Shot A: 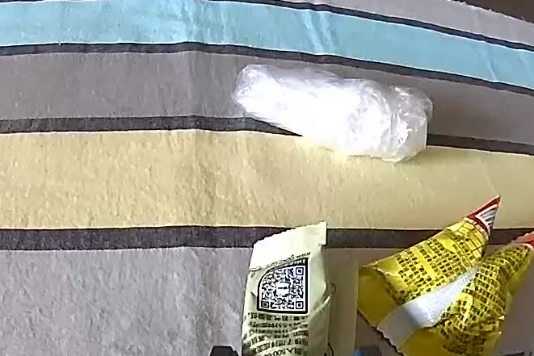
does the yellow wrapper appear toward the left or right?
right
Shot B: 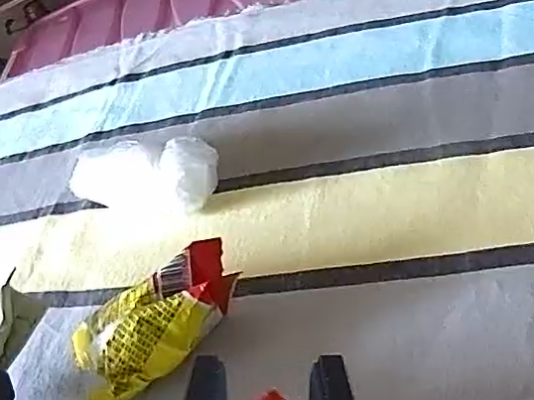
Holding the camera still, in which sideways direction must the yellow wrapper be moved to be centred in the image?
right
